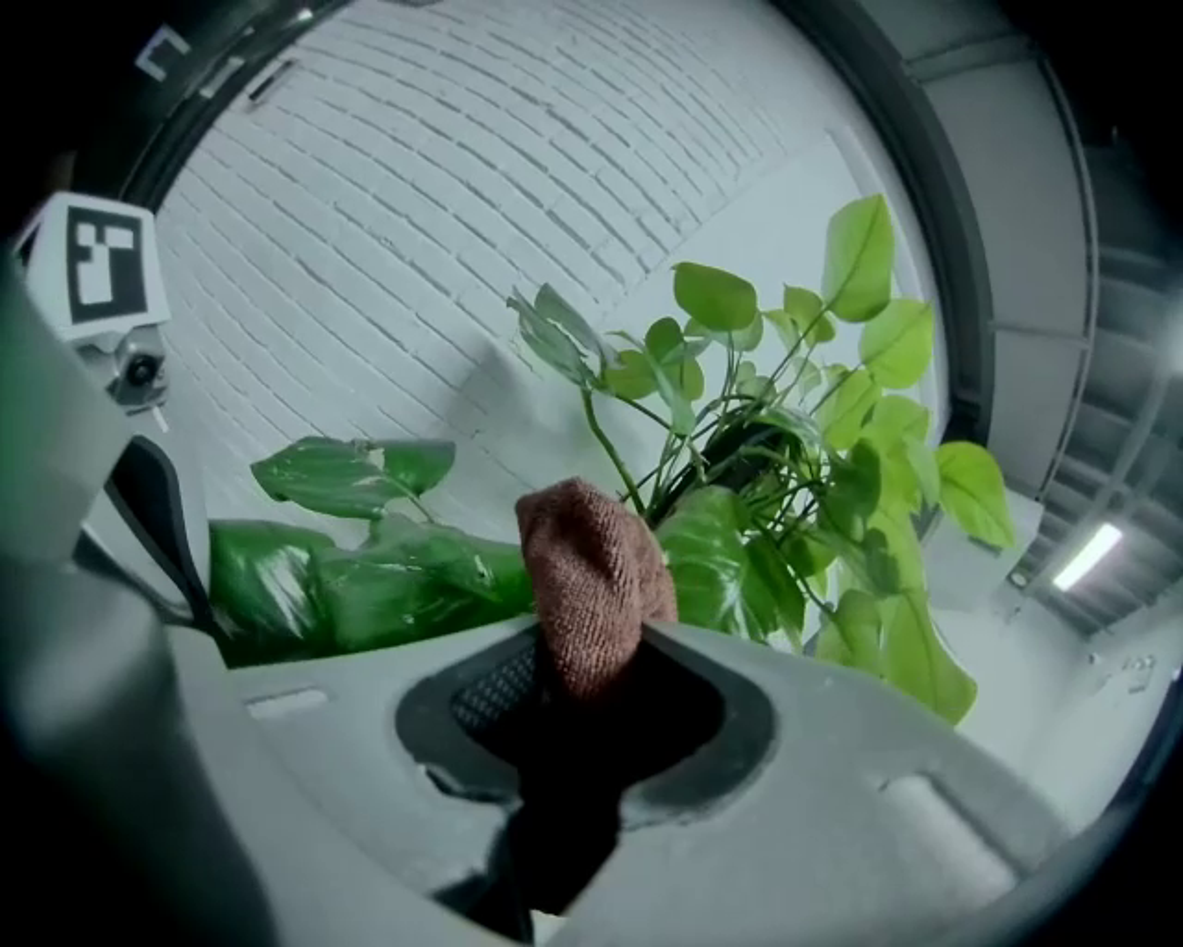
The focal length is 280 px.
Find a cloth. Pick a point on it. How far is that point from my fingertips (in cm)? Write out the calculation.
Where the fingertips would meet: pixel (576, 604), depth ≈ 10.7 cm
Cloth: pixel (594, 578), depth ≈ 8.6 cm
Forward = object depth - fingertip depth = 8.6 - 10.7 = -2.1 cm
Right of the fingertips ≈ 0.7 cm
Down from the fingertips ≈ -1.9 cm
Total distance = √(forward² + right² + down²) = √((-2.1)² + 0.7² + (-1.9)²) = 2.9 cm
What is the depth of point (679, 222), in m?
0.481
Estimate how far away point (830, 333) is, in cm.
26.0
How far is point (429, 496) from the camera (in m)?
0.559
